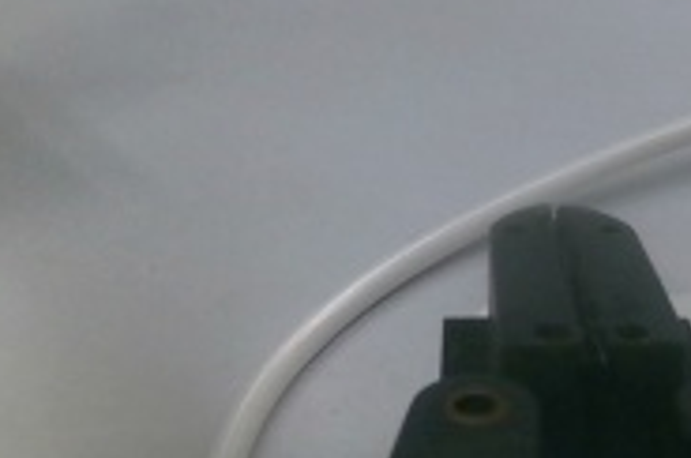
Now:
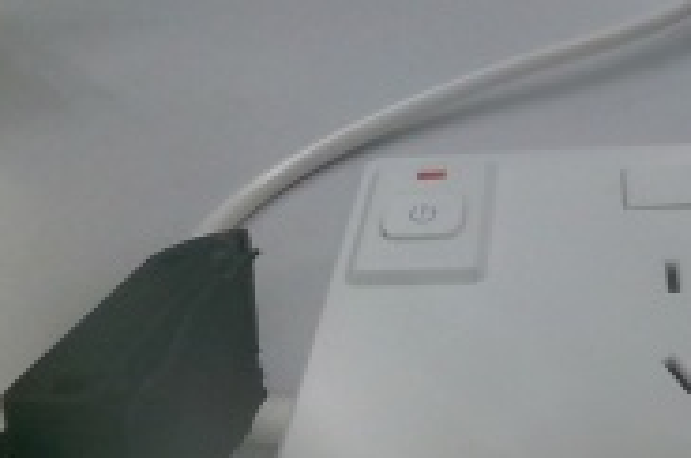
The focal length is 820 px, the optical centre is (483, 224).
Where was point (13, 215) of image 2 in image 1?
[20, 347]
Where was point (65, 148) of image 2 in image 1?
[85, 249]
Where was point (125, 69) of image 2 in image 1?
[155, 138]
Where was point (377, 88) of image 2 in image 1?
[465, 165]
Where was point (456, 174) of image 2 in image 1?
hidden
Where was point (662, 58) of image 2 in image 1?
out of view
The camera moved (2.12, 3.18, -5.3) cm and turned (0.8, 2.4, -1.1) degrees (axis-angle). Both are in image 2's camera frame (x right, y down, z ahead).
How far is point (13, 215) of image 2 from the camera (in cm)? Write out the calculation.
Same point in image 1: (20, 347)
Lens distortion: small
Corrected for the turn = (20, 347) rotated by (-0.8, -2.4, 1.1) degrees = (-30, 352)
Shift in y = 352 - 215 = 137 px
Pixels from centre = 352 - 224 = 128 px
Depth = (focal length * move down - pixels from centre * move ahead) / shift = (820 * 3.18 - 128 * (-5.3)) / 137 = (2607.6 - (-678.4)) / 137 = 3286 / 137 = 24.0 cm
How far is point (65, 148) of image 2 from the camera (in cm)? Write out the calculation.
Same point in image 1: (85, 249)
Lens distortion: small
Corrected for the turn = (85, 249) rotated by (-0.8, -2.4, 1.1) degrees = (41, 253)
Shift in y = 253 - 148 = 105 px
Pixels from centre = 253 - 224 = 29 px
Depth = (focal length * move down - pixels from centre * move ahead) / shift = (820 * 3.18 - 29 * (-5.3)) / 105 = (2607.6 - (-153.7)) / 105 = 2761.3 / 105 = 26.3 cm
